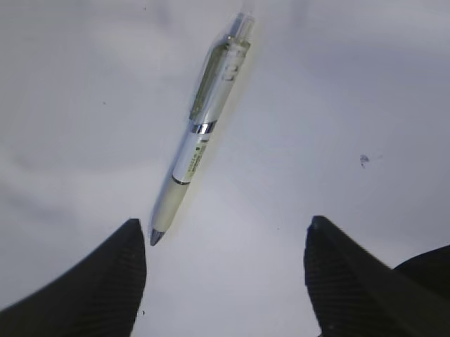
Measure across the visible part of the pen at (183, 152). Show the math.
Physical span: about 13.6 cm
Edge pixels: (151, 227), (244, 14)
Apparent span = sqrt((244 - 151)^2 + (227 - 14)^2) = 232 px
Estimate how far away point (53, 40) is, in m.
0.173
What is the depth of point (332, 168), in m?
0.202
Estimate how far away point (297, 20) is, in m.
0.165
